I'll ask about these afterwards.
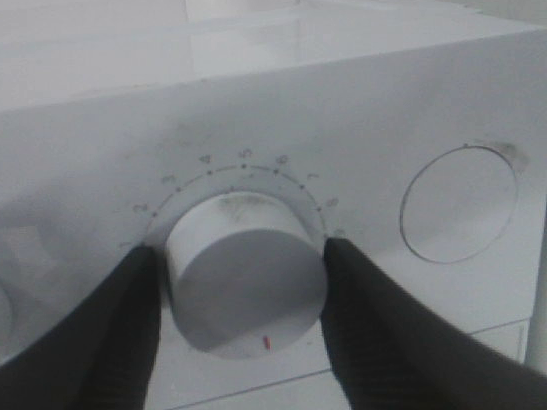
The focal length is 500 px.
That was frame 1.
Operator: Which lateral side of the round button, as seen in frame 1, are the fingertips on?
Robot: Left
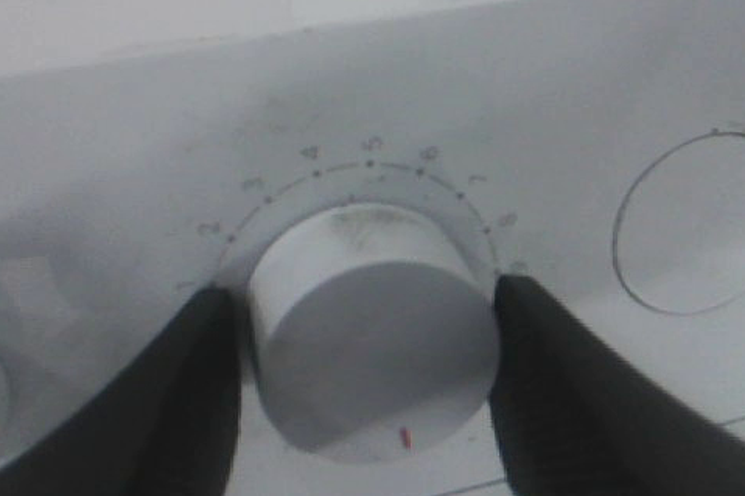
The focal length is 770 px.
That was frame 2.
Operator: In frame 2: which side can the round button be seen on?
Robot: Right
